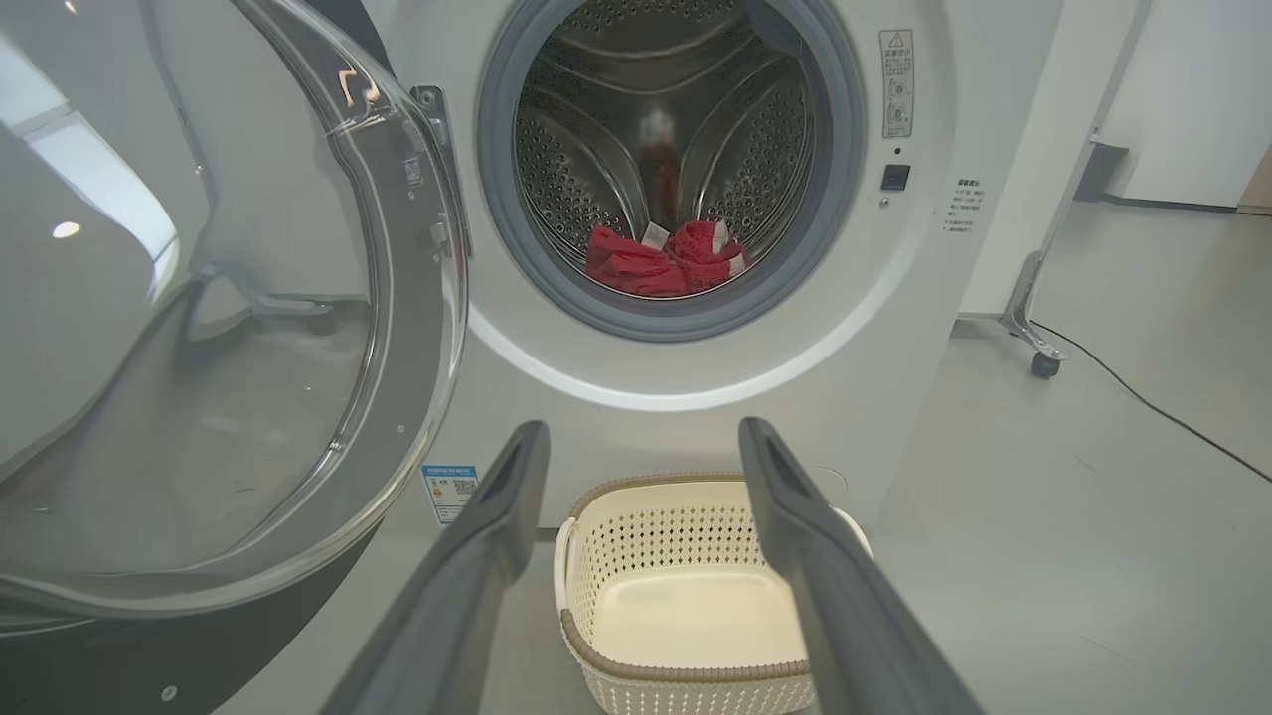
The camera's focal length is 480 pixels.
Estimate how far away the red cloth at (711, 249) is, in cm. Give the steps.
Real size ≈ 6.4 cm
Opposite edges: (681, 267), (731, 238)
Size in pixels = √((731 − 681)² + (267 − 238)²) = 58 px
Depth = focal length × real size ÷ size in pixels = 480 × 6.4 ÷ 58 = 53.0 cm
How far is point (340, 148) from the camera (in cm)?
25.5
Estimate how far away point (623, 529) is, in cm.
55.4
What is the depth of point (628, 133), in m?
0.699
